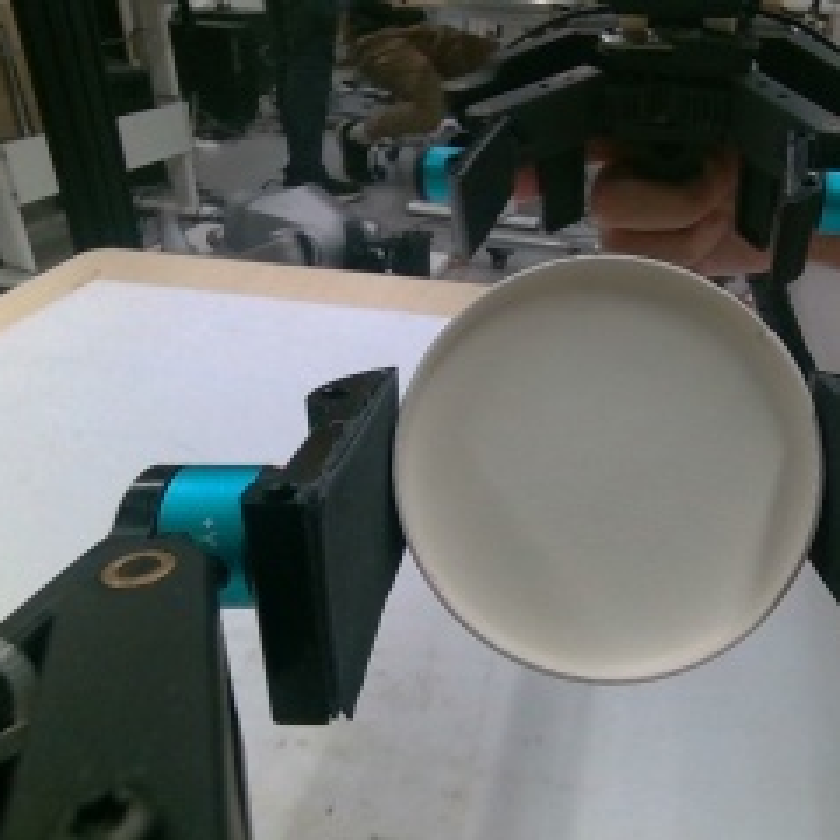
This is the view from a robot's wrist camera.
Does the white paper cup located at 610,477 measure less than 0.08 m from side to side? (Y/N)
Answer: Y
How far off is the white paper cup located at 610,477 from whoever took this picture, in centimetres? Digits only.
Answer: 8.7
